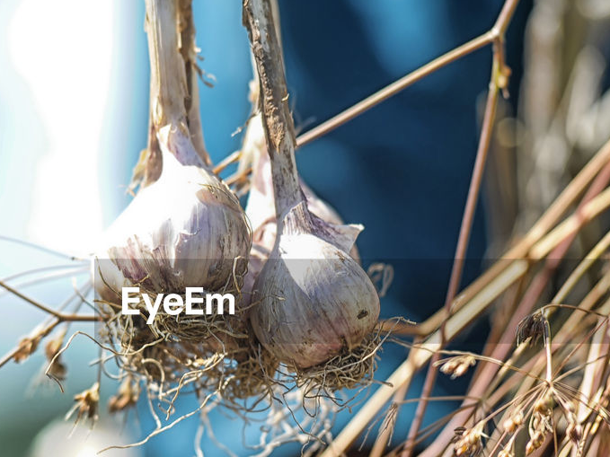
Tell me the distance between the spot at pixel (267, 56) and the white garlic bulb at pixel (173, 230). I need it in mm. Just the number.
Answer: 65
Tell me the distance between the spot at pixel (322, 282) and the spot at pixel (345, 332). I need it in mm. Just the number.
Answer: 19
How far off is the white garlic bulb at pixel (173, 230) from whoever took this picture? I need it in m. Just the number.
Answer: 0.302
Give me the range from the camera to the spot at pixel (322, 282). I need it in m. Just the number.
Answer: 0.305
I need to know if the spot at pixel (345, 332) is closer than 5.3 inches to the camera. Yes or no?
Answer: No.
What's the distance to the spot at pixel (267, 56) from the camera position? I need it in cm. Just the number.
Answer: 31.5
